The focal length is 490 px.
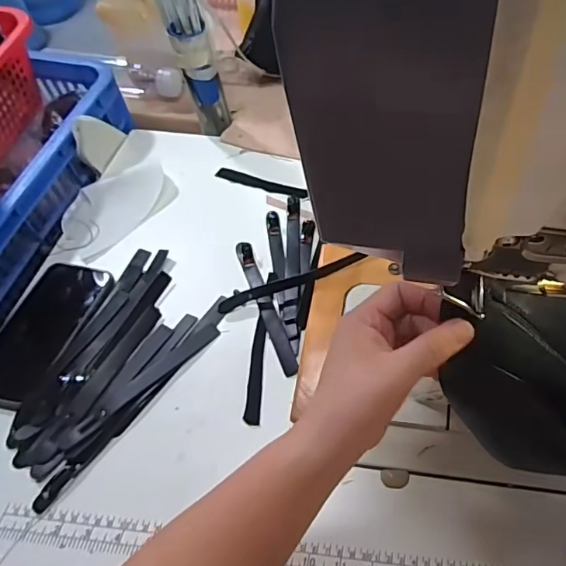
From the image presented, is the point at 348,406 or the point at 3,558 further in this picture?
the point at 3,558

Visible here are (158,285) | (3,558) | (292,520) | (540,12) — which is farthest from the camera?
(158,285)

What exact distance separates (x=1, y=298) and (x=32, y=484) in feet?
0.765

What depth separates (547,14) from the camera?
9.1cm

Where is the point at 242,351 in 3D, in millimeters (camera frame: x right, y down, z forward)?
(-32, 69, 514)

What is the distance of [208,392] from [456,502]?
0.815 feet

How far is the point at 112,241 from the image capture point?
63.1cm

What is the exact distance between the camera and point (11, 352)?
23.91 inches

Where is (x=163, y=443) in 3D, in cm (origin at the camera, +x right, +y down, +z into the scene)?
(-9.8, 14.3, 47.5)

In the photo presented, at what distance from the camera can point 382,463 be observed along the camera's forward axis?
16.81 inches

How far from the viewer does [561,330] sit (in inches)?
10.86

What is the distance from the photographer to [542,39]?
0.095 meters

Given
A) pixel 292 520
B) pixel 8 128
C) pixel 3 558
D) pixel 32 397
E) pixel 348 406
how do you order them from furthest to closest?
pixel 8 128, pixel 32 397, pixel 3 558, pixel 292 520, pixel 348 406

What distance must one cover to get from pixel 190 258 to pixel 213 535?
0.332m

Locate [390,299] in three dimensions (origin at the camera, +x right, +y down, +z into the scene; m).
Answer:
(0.072, 0.011, 0.309)

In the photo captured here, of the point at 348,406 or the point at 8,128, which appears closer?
the point at 348,406

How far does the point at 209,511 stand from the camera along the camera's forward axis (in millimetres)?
332

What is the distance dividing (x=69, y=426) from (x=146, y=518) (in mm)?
110

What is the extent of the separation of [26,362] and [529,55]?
0.634 m

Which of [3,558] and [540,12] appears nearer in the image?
[540,12]

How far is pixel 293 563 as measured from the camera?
0.397 meters

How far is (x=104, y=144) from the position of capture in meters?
0.689

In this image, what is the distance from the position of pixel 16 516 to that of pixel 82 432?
0.075 m
